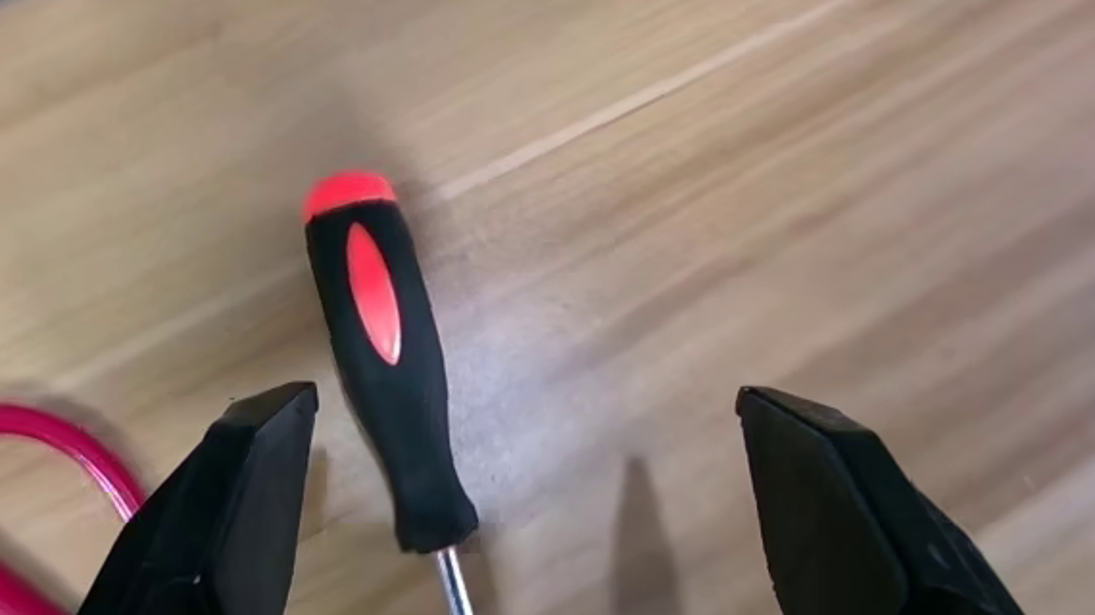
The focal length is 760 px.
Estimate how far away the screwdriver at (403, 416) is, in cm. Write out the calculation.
Actual span ≈ 1.9 cm
Opposite edges: (362, 428), (445, 406)
Apparent span = √((445 - 362)² + (428 - 406)²) = 86 px
Depth = focal length × actual span / apparent span = 760 × 1.9 / 86 = 16.8 cm
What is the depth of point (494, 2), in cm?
20.0
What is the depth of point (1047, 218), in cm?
19.6
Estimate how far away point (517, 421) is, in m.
0.180
